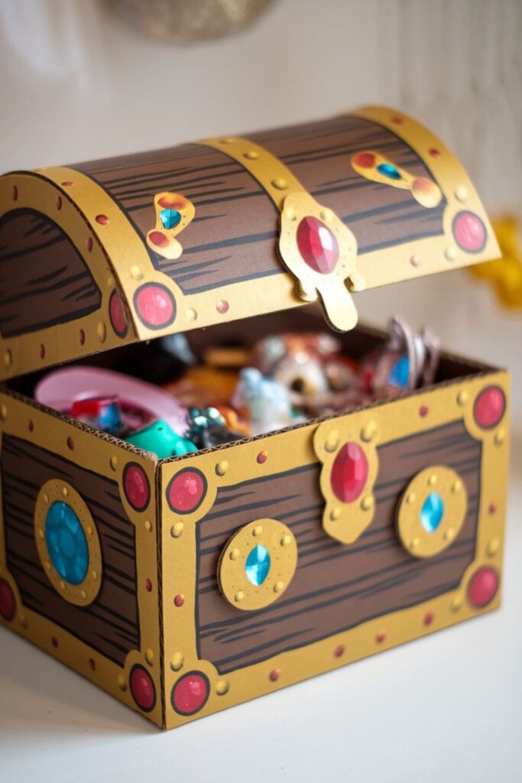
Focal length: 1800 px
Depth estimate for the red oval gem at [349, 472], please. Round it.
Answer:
Depth: 88 cm.
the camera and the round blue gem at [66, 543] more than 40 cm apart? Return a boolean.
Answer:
true
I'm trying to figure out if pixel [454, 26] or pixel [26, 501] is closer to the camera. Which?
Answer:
Pixel [26, 501], I think.
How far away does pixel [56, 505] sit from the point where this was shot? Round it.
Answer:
Depth: 88 cm.
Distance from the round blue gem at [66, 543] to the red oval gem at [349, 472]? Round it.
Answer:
Close to 14 cm.
